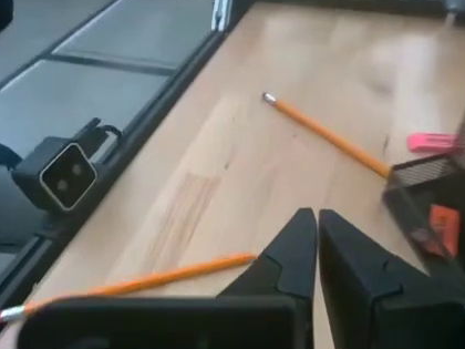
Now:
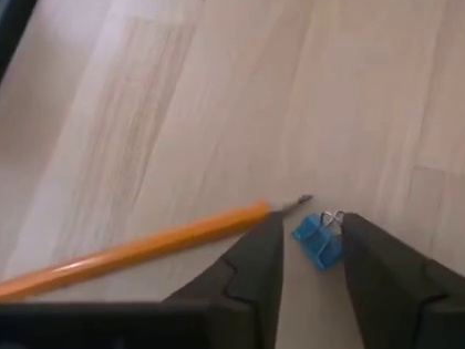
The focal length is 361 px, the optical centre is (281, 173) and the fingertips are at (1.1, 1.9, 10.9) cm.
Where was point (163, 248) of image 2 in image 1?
[200, 270]
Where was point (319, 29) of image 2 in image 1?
[277, 189]
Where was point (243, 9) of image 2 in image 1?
[244, 176]
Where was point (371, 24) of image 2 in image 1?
[299, 189]
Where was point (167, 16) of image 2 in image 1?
[207, 174]
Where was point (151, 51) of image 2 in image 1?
[197, 188]
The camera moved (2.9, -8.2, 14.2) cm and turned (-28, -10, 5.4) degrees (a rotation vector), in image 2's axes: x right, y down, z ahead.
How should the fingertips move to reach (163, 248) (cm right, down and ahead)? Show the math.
Match in image 1: (200, 270)
Lens distortion: small
Without the rotation = (200, 270) rotated by (28, 10, -5.4) degrees = (267, 94)
Shift in y = 94 - 248 = -154 px
Pixels from centre = 94 - 173 = -79 px
Depth = (focal length × move down - pixels from centre × move ahead) / shift = (361 × (-8.2) - (-79) × 14.2) / (-154) = (-2960.2 - (-1121.8)) / (-154) = -1838.4 / (-154) = 11.9 cm
Right of the camera = (x - centre x) × depth / focal length = (163 - 281) × 11.9 / 361 = -3.9 cm
Down from the camera = (y - centre y) × depth / focal length = (248 - 173) × 11.9 / 361 = 2.5 cm
Offset = (right, down, depth) - fingertips = (-3.9, 2.5, 11.9) - (1.1, 1.9, 10.9) = (-5.0, 0.6, 1.0) cm
Between the fingers? maybe
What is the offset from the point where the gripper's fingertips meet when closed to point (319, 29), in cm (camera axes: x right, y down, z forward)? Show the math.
Match in image 1: (277, 189)
Lens distortion: small, but the parallax is too slight for a reliable depth
Estimated depth ≈ 13.1 cm
Right of the camera = (x - centre x) × depth / focal length = (319 - 281) × 13.1 / 361 = 1.4 cm
Down from the camera = (y - centre y) × depth / focal length = (29 - 173) × 13.1 / 361 = -5.2 cm
Offset = (right, down, depth) - fingertips = (1.4, -5.2, 13.1) - (1.1, 1.9, 10.9) = (0.3, -7.1, 2.2) cm
Between the fingers? no
